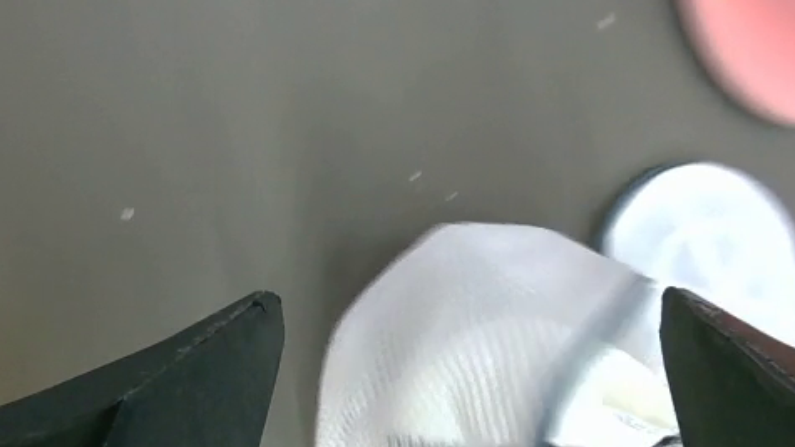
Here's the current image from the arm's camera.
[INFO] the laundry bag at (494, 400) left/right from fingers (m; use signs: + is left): -0.009
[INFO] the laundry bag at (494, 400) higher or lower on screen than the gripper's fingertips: lower
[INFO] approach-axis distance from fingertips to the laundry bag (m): 0.012
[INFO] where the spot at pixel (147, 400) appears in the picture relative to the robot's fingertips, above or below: below
